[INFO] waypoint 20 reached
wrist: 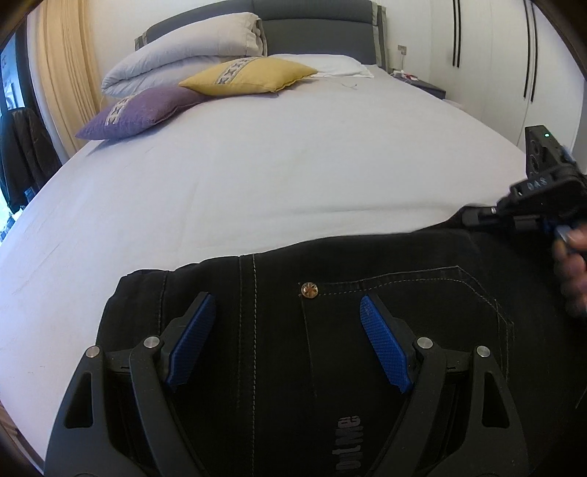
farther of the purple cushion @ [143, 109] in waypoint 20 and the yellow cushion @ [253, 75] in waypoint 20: yellow cushion
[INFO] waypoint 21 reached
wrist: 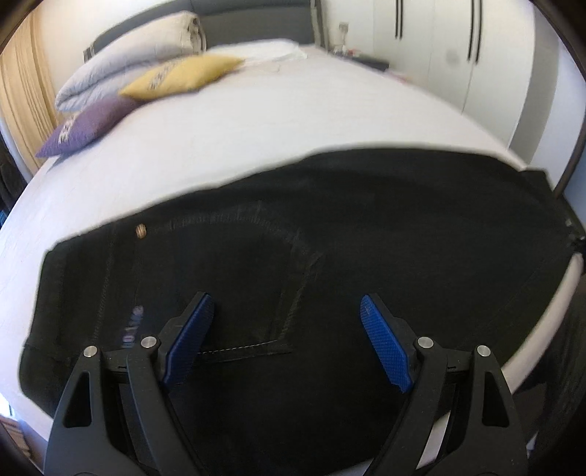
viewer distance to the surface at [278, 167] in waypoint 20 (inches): 13.3
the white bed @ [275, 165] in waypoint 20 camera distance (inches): 13.6
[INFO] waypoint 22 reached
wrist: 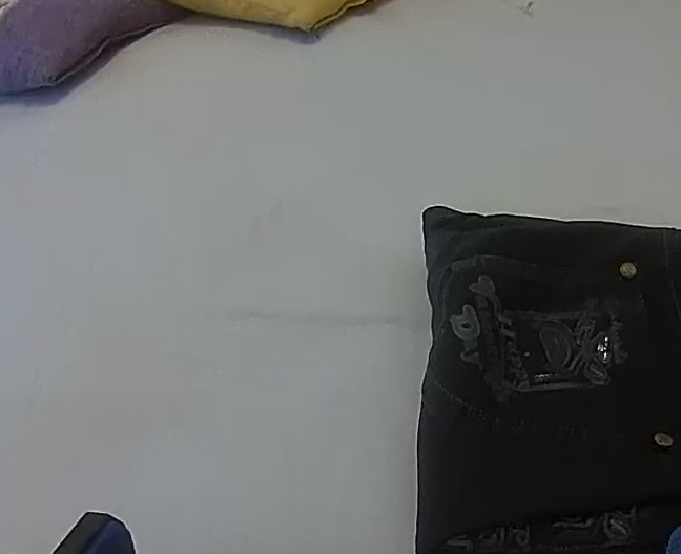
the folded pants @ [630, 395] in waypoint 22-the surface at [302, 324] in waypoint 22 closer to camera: folded pants @ [630, 395] in waypoint 22
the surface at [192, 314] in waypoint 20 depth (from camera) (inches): 3.5
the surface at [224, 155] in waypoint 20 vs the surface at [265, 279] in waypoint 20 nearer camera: surface at [265, 279] in waypoint 20
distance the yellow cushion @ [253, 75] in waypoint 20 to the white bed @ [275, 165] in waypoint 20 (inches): 21.4
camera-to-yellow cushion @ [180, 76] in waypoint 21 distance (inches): 23.5
